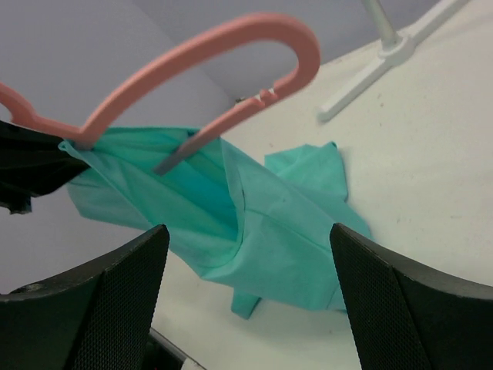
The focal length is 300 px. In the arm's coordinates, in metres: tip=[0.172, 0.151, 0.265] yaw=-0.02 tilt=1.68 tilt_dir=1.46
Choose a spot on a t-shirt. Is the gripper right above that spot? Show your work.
T-shirt: at (277, 223)
Going straight down, the gripper lands at: (441, 362)
Error right in the image ≈ -0.061 m
Error up in the image ≈ 0.107 m
Image right, in the arm's axes = (cos(yaw), sin(yaw)) = (cos(-0.02), sin(-0.02)) = (1.000, -0.020)
Image up, in the arm's axes = (-sin(yaw), cos(yaw)) = (0.020, 1.000)
Move = error right × image right + error up × image up = -0.061 × (1.000, -0.020) + 0.107 × (0.020, 1.000) = (-0.059, 0.108) m
Target = tip + move = (0.172, 0.151) + (-0.059, 0.108) = (0.113, 0.259) m
Distance to move = √((-0.059)² + 0.108²) = 0.123 m
Lined up (within 0.02 m)? 0.123 ≥ 0.02, so no
